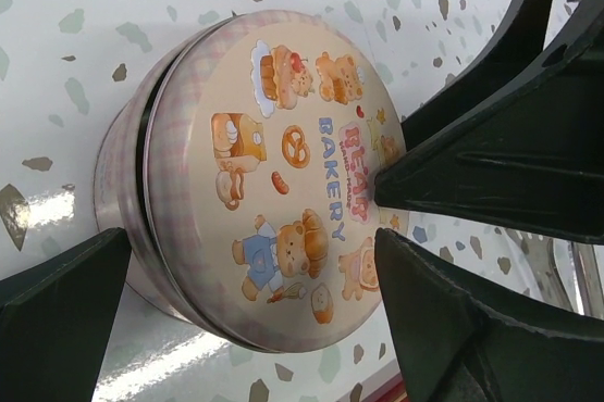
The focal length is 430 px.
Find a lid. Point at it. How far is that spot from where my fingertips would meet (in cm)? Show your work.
Where the fingertips would meet: pixel (250, 237), depth ≈ 14.8 cm
Lid: pixel (274, 130), depth ≈ 15.0 cm
Forward = object depth - fingertip depth = 15.0 - 14.8 = 0.2 cm
Right of the fingertips ≈ 0.9 cm
Down from the fingertips ≈ -3.7 cm
Total distance = sqrt(forward^2 + right^2 + down^2) = sqrt(0.2^2 + 0.9^2 + (-3.7)^2) = 3.8 cm
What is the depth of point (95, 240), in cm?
12.7
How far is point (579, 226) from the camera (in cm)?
15.0
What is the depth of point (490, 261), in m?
0.34
